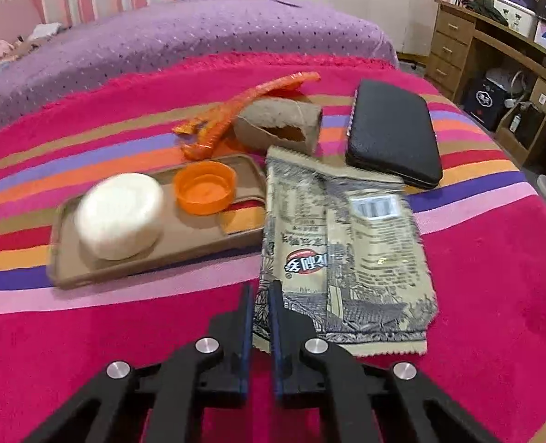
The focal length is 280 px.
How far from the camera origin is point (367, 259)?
5.70 inches

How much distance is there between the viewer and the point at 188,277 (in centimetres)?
14.2

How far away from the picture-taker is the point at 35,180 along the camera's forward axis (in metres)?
0.180

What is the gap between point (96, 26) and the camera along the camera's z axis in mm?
1117

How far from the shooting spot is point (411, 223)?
0.530ft

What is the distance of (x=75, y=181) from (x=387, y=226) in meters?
0.225

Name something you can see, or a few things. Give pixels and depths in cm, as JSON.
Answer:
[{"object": "brown tray", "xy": [150, 260], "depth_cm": 14.2}, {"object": "black case", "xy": [393, 132], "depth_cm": 21.3}, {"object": "grey-and-tan printed snack wrapper", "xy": [348, 251], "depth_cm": 14.8}, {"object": "orange strip", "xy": [221, 125], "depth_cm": 18.7}, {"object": "cardboard tube", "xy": [279, 124], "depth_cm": 17.9}, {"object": "striped pink blanket", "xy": [75, 379], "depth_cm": 9.7}]

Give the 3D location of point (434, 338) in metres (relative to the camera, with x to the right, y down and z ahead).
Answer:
(0.083, 0.059, 0.121)

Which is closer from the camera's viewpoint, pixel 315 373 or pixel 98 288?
pixel 315 373

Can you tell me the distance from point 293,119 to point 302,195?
0.053 metres

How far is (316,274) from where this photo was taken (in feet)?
0.456

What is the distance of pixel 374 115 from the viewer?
0.743ft

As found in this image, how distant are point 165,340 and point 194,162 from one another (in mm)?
126

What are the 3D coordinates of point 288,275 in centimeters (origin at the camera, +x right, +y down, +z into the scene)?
(0.8, 2.6, 13.8)

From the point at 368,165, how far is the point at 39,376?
24.7 cm

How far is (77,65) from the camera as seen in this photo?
2.015 feet

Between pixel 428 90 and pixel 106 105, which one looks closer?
pixel 106 105

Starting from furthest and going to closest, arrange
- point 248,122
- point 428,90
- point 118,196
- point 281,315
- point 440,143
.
point 428,90, point 440,143, point 248,122, point 118,196, point 281,315
